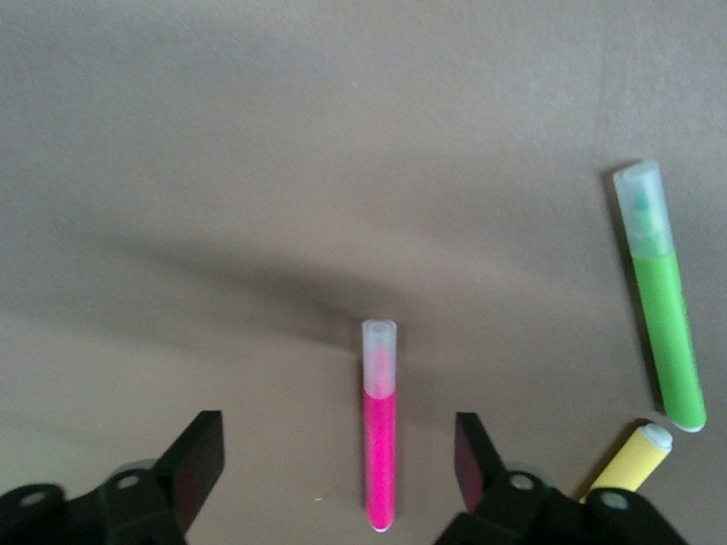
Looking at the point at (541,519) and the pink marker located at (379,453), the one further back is the pink marker located at (379,453).
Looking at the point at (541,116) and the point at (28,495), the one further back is the point at (541,116).
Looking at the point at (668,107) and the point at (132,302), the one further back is the point at (132,302).
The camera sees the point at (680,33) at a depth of 14.9 centimetres.
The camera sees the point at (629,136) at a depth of 16.3 centimetres.
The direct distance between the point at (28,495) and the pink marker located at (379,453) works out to 15.7 centimetres.
